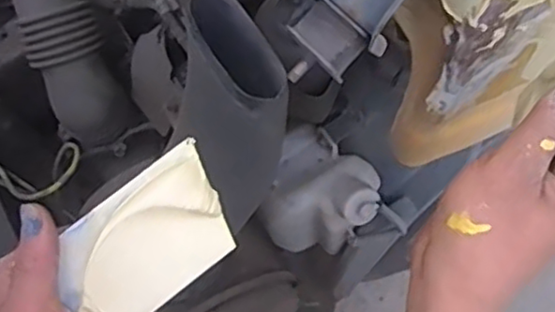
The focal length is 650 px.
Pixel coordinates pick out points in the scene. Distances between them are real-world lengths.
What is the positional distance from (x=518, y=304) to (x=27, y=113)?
1.131 metres

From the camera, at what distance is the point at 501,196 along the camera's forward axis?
0.368 metres

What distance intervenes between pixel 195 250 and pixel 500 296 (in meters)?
0.181

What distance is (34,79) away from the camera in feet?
3.526

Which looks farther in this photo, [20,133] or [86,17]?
[20,133]

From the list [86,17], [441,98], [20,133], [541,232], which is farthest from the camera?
[20,133]

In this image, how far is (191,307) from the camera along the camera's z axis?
0.871 m

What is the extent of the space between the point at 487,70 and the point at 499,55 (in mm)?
19

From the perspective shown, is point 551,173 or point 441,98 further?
point 441,98

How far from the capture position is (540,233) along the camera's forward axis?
36.5 cm

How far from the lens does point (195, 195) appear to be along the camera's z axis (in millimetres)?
406

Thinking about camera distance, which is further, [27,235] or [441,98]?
[441,98]

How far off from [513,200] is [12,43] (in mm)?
894

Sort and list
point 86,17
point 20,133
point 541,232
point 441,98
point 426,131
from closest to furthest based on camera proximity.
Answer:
point 541,232
point 441,98
point 426,131
point 86,17
point 20,133

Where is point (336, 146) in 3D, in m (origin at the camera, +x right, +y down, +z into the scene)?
(0.072, -0.011, 0.819)

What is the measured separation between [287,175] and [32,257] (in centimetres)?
49.0

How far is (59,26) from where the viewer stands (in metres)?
0.916

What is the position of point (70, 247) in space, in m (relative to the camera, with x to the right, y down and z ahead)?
(-0.128, 0.057, 0.395)

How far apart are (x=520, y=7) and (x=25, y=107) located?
0.921 meters

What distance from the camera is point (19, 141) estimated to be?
1.168 meters

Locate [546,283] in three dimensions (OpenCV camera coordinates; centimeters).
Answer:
(60.6, 28.9, 151.3)

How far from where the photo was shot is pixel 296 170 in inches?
32.90

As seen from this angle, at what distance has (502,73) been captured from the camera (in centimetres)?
49.3
